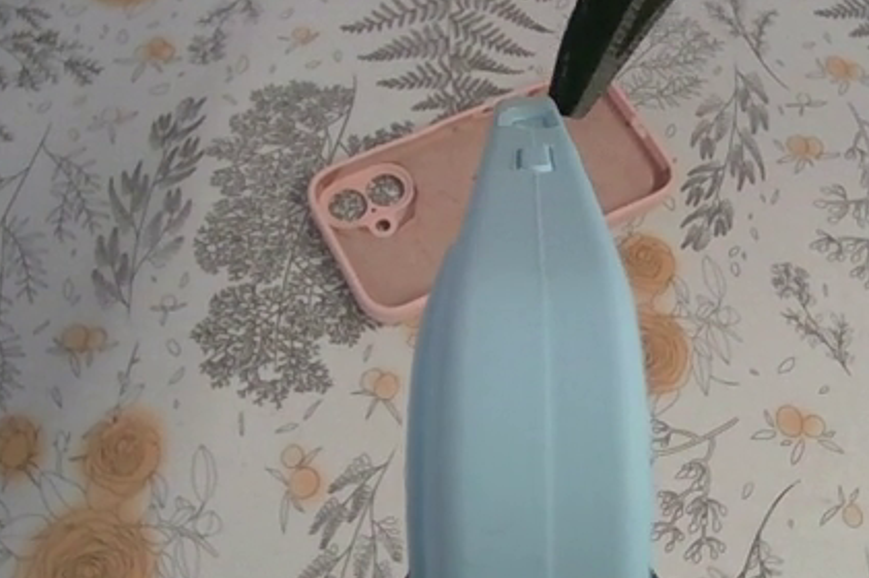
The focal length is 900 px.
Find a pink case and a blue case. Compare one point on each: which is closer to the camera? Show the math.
Pink case: at (384, 197), depth ≈ 38.8 cm
Blue case: at (531, 502), depth ≈ 6.3 cm
Comparison: 6.3 < 38.8
Closer: blue case
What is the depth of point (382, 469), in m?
0.334
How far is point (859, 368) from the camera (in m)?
0.374
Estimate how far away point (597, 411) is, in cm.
6.5
